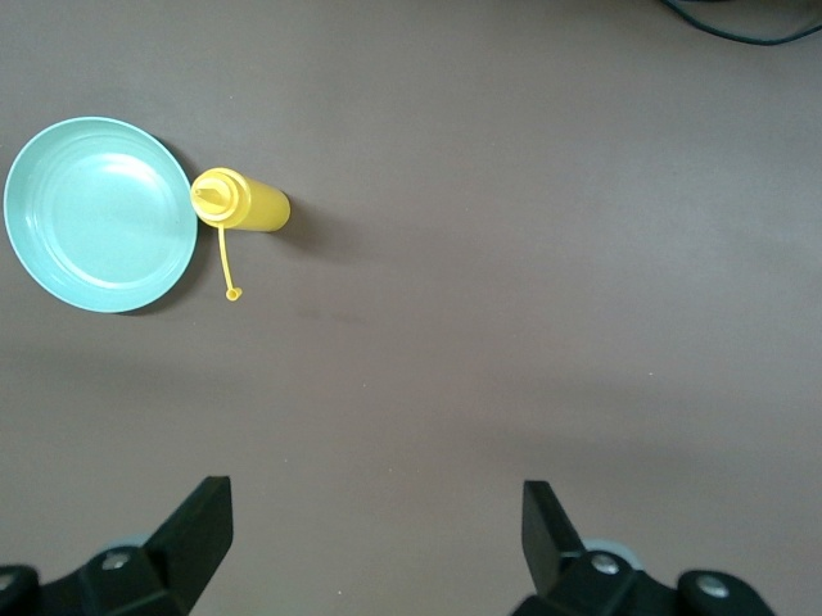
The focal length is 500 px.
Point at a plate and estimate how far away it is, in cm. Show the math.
Location: (100, 218)
Edges: (100, 118), (100, 311)
Size in pixels = 311 - 118 = 193 px
True size ≈ 19.8 cm
Distance = focal length × true size / size in pixels = 500 × 19.8 / 193 = 51.3 cm
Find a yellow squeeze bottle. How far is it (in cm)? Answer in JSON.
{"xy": [229, 199], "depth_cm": 38.2}
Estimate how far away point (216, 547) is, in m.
0.139
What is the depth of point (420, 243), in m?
0.529
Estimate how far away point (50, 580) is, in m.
0.592
